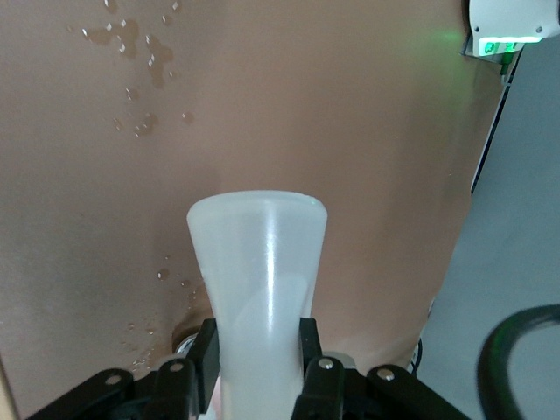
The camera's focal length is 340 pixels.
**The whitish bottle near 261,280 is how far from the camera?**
I'd estimate 13.6 centimeters.

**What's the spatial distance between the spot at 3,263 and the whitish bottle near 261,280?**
That's roughly 24.9 centimeters.

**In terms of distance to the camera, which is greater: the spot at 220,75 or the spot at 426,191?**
The spot at 426,191, by depth.

